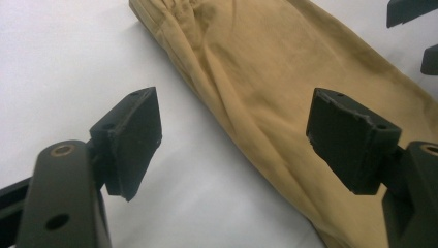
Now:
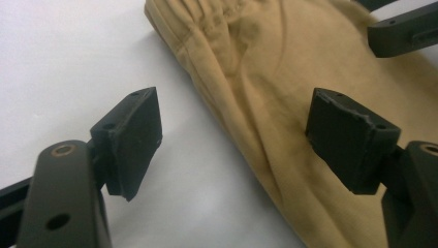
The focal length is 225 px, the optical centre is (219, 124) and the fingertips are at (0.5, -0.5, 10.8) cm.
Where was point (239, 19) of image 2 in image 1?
[201, 5]
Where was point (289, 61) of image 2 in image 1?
[238, 32]
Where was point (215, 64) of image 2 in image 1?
[184, 39]
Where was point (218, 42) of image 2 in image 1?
[186, 24]
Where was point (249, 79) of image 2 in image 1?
[210, 48]
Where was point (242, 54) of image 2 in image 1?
[204, 31]
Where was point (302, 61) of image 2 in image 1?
[248, 33]
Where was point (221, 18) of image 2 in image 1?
[188, 5]
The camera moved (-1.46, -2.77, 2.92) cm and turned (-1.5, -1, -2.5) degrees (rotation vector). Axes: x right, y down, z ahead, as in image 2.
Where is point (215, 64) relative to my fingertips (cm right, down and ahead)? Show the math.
In image 1: (184, 39)
Lens distortion: small
Without the rotation = (184, 39) rotated by (1.5, 1, 2.5) degrees = (192, 31)
Parallax in y = 31 − 64 = -33 px
Pixels from centre = 31 − 124 = -93 px
Depth = (focal length × move down − pixels from centre × move ahead) / parallax = (225 × (-2.77) − (-93) × 2.92) / (-33) = (-623.25 − (-271.56)) / (-33) = -351.69 / (-33) = 10.7 cm
Right of the camera = (x − centre x) × depth / focal length = (215 − 219) × 10.7 / 225 = -0.2 cm
Down from the camera = (y − centre y) × depth / focal length = (64 − 124) × 10.7 / 225 = -2.9 cm
From the fingertips = (right, down, depth) − fingertips = (-0.2, -2.9, 10.7) − (0.5, -0.5, 10.8) = (-0.7, -2.4, -0.1) cm
Between the fingers? no
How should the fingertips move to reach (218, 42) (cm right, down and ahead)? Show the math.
In image 1: (186, 24)
Lens distortion: small
Without the rotation = (186, 24) rotated by (1.5, 1, 2.5) degrees = (194, 16)
Parallax in y = 16 − 42 = -26 px
Pixels from centre = 16 − 124 = -108 px
Depth = (focal length × move down − pixels from centre × move ahead) / parallax = (225 × (-2.77) − (-108) × 2.92) / (-26) = (-623.25 − (-315.36)) / (-26) = -307.89 / (-26) = 11.8 cm
Right of the camera = (x − centre x) × depth / focal length = (218 − 219) × 11.8 / 225 = -0.1 cm
Down from the camera = (y − centre y) × depth / focal length = (42 − 124) × 11.8 / 225 = -4.3 cm
From the fingertips = (right, down, depth) − fingertips = (-0.1, -4.3, 11.8) − (0.5, -0.5, 10.8) = (-0.6, -3.8, 1.0) cm
Between the fingers? no
